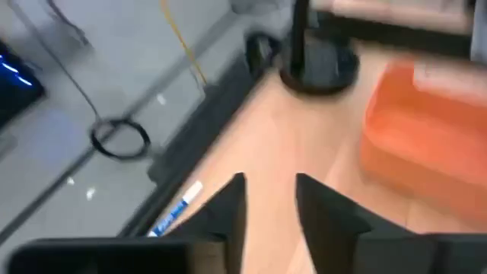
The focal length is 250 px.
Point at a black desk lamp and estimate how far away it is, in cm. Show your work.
Location: (318, 71)
Edges: (290, 43), (358, 58)
Apparent size = √((358 − 290)² + (58 − 43)²) = 70 px
Physical size ≈ 10.3 cm
Distance = focal length × physical size ÷ apparent size = 250 × 10.3 ÷ 70 = 36.8 cm
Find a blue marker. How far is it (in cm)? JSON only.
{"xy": [190, 195], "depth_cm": 30.2}
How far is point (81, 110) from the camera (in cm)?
171.1
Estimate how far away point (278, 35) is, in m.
0.43
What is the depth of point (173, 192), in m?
0.30
